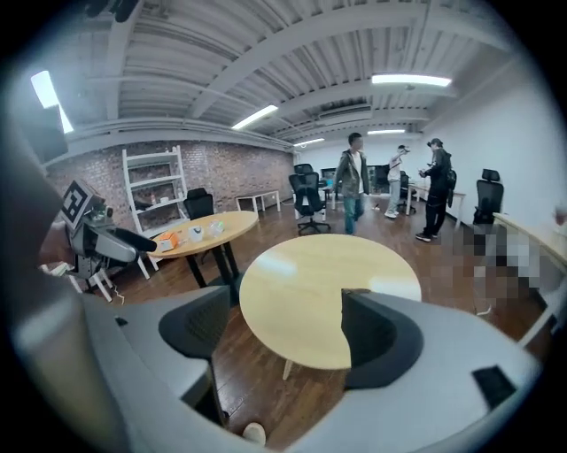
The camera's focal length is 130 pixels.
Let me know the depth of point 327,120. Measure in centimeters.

approximately 316 cm

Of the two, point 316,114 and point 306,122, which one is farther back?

point 306,122

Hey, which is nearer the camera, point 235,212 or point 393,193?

point 235,212

